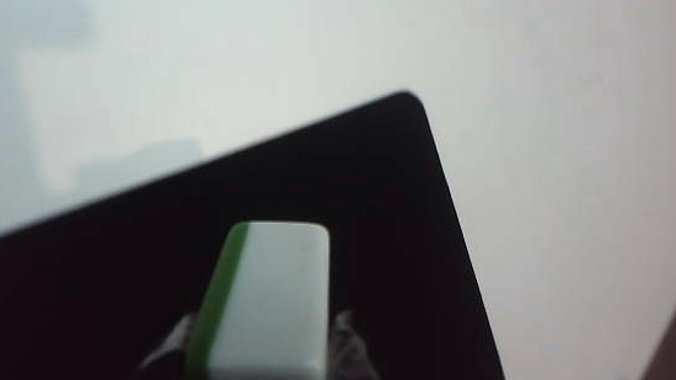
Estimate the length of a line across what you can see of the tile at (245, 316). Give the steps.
Physical size ≈ 2.2 cm
Edges: (194, 316), (328, 317)
Apparent size = √((328 − 194)² + (317 − 316)²) = 134 px
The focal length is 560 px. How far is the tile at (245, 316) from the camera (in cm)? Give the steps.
Depth = focal length × physical size ÷ apparent size = 560 × 2.2 ÷ 134 = 9.2 cm
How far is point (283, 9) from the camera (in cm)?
26.0
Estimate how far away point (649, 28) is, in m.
0.566
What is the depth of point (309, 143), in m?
0.252
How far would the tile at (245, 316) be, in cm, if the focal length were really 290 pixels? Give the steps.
Depth = focal length × physical size ÷ apparent size = 290 × 2.2 ÷ 134 = 4.8 cm
